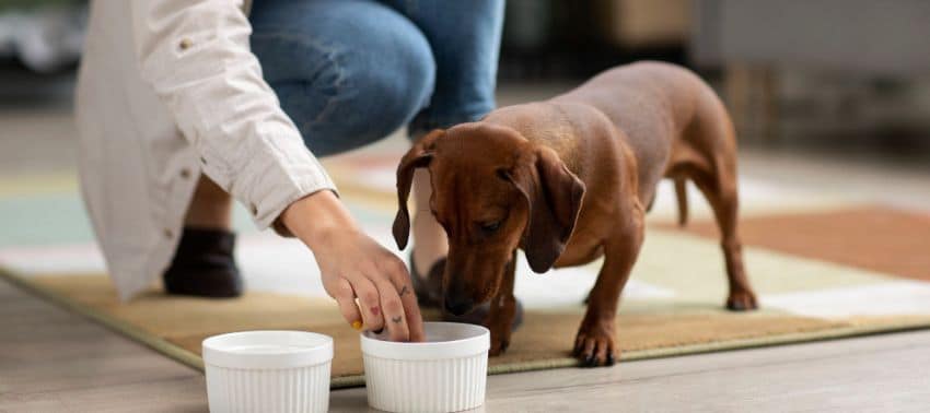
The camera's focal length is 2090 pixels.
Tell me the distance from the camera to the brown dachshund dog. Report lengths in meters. 1.95 meters
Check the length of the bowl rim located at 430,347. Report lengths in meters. 0.11 meters
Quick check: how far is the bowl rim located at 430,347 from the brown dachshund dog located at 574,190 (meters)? 0.21 meters
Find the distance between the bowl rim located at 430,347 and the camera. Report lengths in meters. 1.86 meters
